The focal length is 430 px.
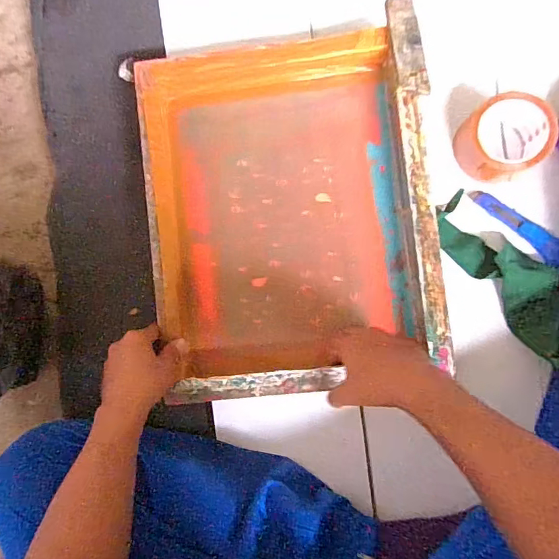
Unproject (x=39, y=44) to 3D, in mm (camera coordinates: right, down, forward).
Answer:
(-360, -340, 633)

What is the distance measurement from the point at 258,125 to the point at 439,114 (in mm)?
253

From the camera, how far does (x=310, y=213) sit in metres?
0.627

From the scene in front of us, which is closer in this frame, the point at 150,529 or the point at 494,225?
the point at 150,529

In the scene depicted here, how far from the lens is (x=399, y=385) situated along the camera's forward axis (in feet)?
1.540

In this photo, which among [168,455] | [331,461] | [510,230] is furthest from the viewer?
[510,230]

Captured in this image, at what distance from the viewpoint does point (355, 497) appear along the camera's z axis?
553 millimetres

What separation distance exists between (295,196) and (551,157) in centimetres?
31.8

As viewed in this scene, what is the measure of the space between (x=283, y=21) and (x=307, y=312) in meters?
0.413

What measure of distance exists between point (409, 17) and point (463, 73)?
11.7cm

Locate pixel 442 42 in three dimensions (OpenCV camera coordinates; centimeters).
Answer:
(20.9, -31.4, 68.4)

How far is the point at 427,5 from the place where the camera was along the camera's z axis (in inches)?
27.15

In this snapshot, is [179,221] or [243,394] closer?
[243,394]

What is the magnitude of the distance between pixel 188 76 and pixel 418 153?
321mm

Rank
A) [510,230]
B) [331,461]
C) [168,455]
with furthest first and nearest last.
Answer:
1. [510,230]
2. [331,461]
3. [168,455]

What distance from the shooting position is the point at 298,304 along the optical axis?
1.958ft

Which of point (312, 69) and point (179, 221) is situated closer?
point (179, 221)

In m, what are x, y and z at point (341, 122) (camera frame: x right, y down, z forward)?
(0.074, -0.208, 0.651)

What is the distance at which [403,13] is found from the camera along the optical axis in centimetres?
61.3

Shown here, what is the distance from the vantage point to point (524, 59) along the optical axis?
674 millimetres

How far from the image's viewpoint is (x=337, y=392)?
508 mm

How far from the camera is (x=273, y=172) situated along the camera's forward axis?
0.638 m

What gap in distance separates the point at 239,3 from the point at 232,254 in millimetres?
359
